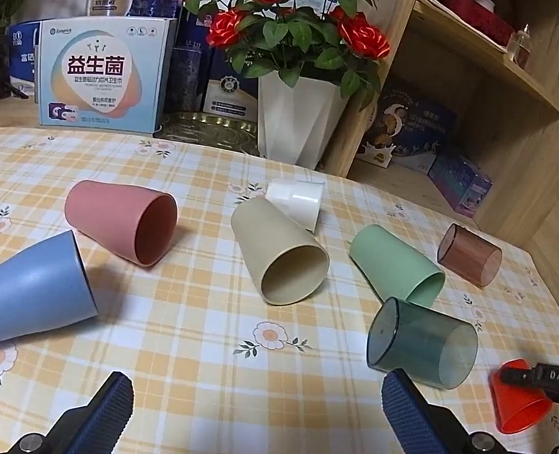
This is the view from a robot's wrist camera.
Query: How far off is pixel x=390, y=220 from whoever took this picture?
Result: 53.1 centimetres
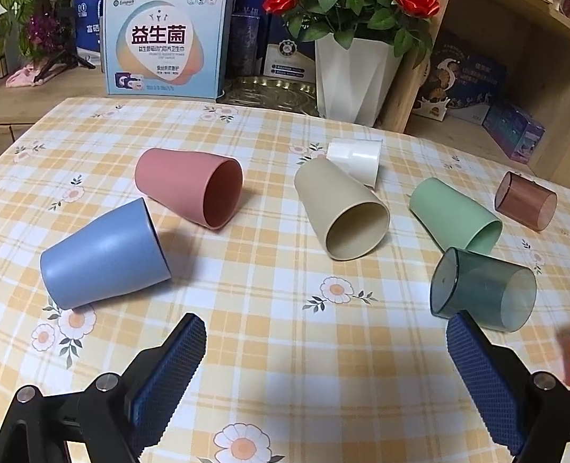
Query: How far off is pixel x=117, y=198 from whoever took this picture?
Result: 34.1 centimetres
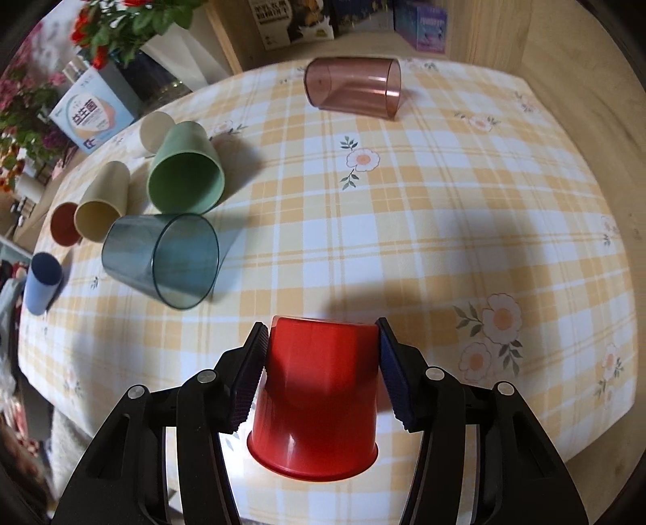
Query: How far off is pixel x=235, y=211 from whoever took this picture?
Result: 20.9 centimetres
